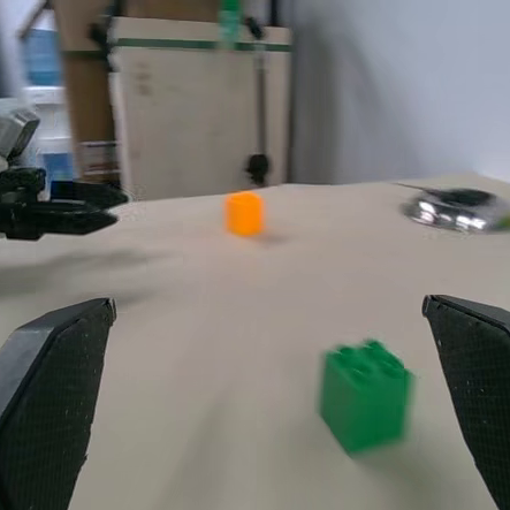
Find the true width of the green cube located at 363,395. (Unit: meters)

0.05 m.

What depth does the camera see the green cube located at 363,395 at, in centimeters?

21 cm.

